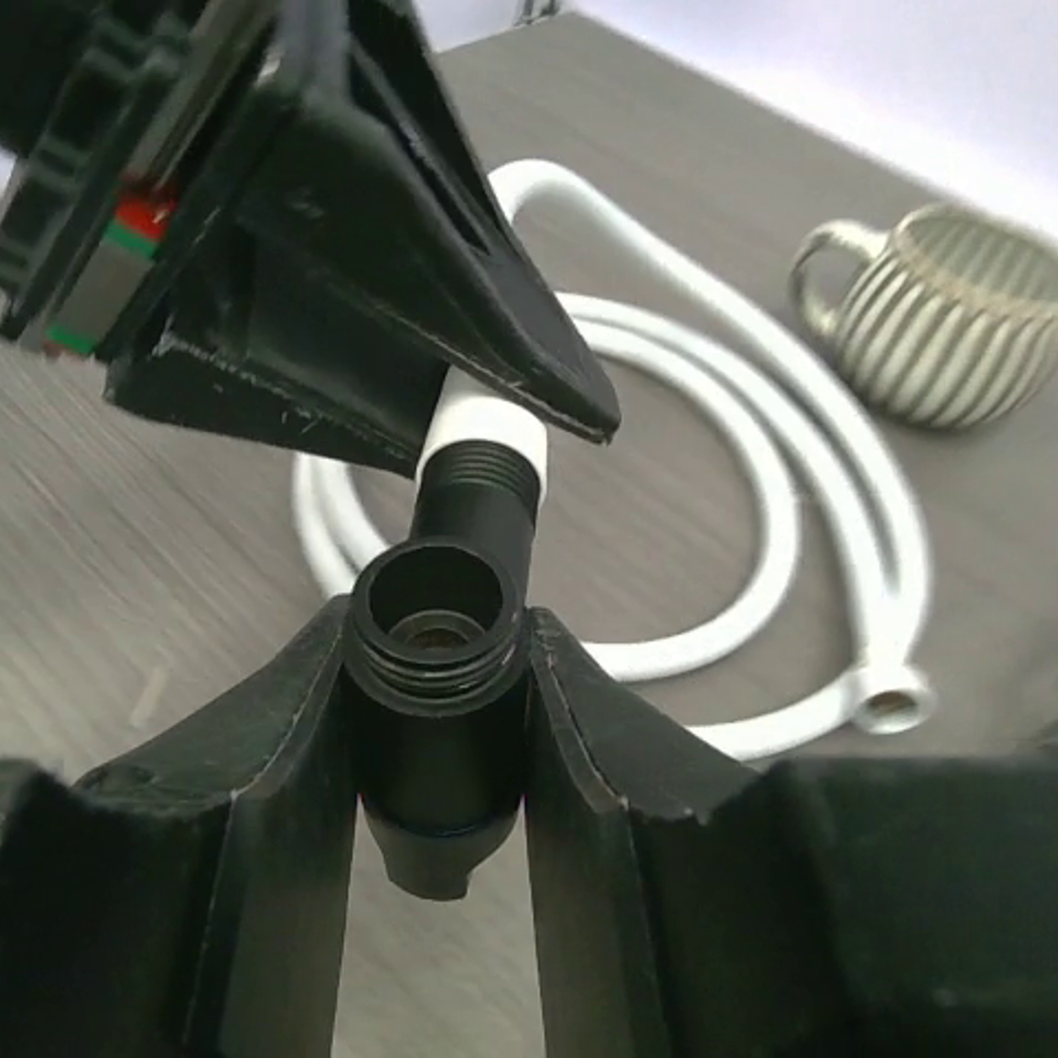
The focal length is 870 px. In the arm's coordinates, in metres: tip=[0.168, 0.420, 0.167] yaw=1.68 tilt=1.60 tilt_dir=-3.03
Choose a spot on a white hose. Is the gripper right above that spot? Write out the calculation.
White hose: at (787, 402)
Where the gripper would land: (439, 632)
Gap right in the picture ≈ 0.175 m
Gap up in the picture ≈ 0.230 m
Picture right, in the arm's axes = (cos(yaw), sin(yaw)) = (cos(1.68), sin(1.68)) = (-0.109, 0.994)
Picture up, in the arm's axes = (-sin(yaw), cos(yaw)) = (-0.994, -0.109)
Move = gap right × picture right + gap up × picture up = 0.175 × (-0.109, 0.994) + 0.230 × (-0.994, -0.109) = (-0.248, 0.149) m
Target = tip + move = (0.168, 0.420) + (-0.248, 0.149) = (-0.080, 0.569) m
Distance to move = √((-0.248)² + 0.149²) = 0.289 m
Lined up (within 0.02 m)? 0.289 ≥ 0.02, so no
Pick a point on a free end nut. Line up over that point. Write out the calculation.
Free end nut: at (895, 695)
Where the gripper would land: (439, 632)
Gap right in the picture ≈ 0.172 m
Gap up in the picture ≈ 0.070 m (measured parallel to the ground, though from here the point appears below the landing spot)
Picture right, in the arm's axes = (cos(yaw), sin(yaw)) = (cos(1.68), sin(1.68)) = (-0.109, 0.994)
Picture up, in the arm's axes = (-sin(yaw), cos(yaw)) = (-0.994, -0.109)
Move = gap right × picture right + gap up × picture up = 0.172 × (-0.109, 0.994) + 0.070 × (-0.994, -0.109) = (-0.088, 0.163) m
Target = tip + move = (0.168, 0.420) + (-0.088, 0.163) = (0.080, 0.583) m
Distance to move = √((-0.088)² + 0.163²) = 0.185 m
Lined up already (within 0.02 m)? 0.185 ≥ 0.02, so no
